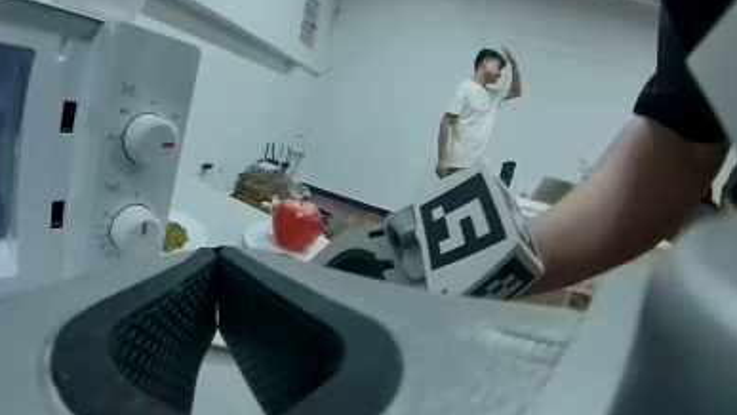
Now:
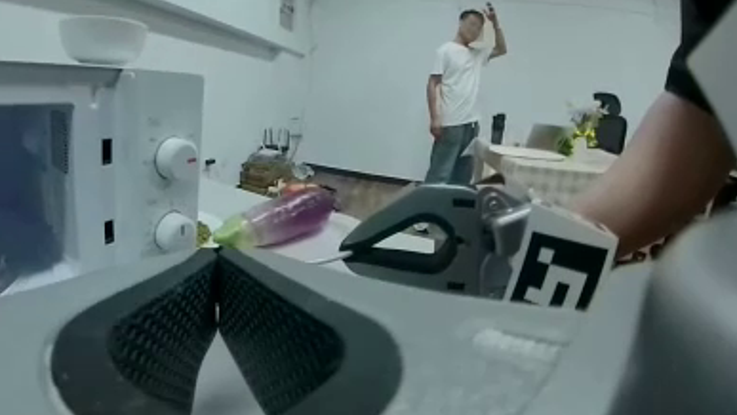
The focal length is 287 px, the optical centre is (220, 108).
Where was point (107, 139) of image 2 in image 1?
[71, 102]
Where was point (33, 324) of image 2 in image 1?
on the gripper
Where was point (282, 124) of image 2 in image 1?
[286, 140]
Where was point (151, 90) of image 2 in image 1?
[130, 50]
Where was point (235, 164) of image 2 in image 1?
[232, 173]
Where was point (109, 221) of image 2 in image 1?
[59, 201]
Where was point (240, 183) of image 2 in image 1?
[235, 193]
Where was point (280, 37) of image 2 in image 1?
[298, 52]
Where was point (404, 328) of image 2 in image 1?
on the gripper
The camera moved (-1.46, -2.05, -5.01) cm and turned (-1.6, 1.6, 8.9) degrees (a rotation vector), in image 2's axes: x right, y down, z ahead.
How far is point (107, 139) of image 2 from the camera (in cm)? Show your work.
In image 1: (71, 102)
Lens distortion: too large to triangulate
Depth by eye ~ 24.9 cm
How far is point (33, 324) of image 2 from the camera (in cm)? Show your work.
In image 1: it moves with the camera, so can't triangulate
Depth by eye ~ 5.1 cm
